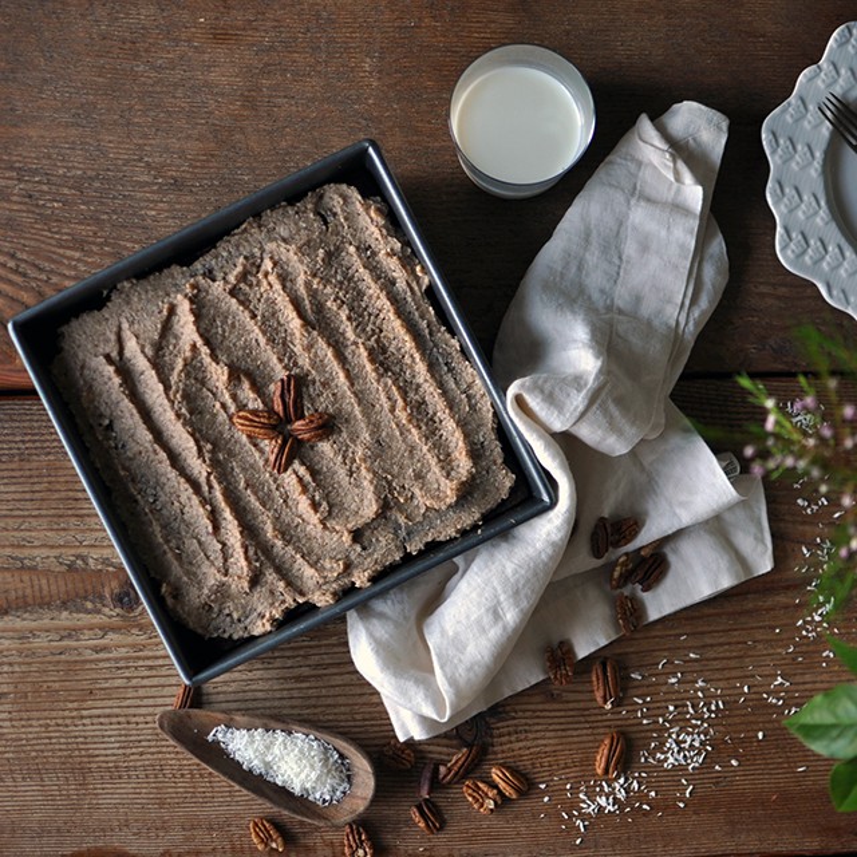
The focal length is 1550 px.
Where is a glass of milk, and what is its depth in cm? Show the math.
Pixel: (520, 119)
Edges: (496, 194), (542, 48)
Size in pixels = sqrt((542 - 496)^2 + (194 - 48)^2) = 153 px
Physical size ≈ 9.0 cm
Distance from the camera = focal length * physical size / size in pixels = 1550 * 9.0 / 153 = 91.2 cm
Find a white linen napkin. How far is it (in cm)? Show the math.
Pixel: (589, 445)
Edges: (434, 734), (718, 113)
Size in pixels = sqrt((718 - 434)^2 + (734 - 113)^2) = 683 px
Physical size ≈ 40.0 cm
Distance from the camera = focal length * physical size / size in pixels = 1550 * 40.0 / 683 = 90.8 cm
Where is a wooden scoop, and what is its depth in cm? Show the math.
Pixel: (260, 786)
Edges: (158, 719), (370, 800)
Size in pixels = sqrt((370 - 158)^2 + (800 - 719)^2) = 227 px
Physical size ≈ 13.4 cm
Distance from the camera = focal length * physical size / size in pixels = 1550 * 13.4 / 227 = 91.5 cm
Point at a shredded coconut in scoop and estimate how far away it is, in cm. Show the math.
Pixel: (288, 761)
Edges: (212, 730), (350, 785)
Size in pixels = sqrt((350 - 212)^2 + (785 - 730)^2) = 149 px
Physical size ≈ 8.8 cm
Distance from the camera = focal length * physical size / size in pixels = 1550 * 8.8 / 149 = 91.5 cm
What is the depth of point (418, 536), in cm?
85.8
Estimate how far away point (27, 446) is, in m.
0.919
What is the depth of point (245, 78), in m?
0.927
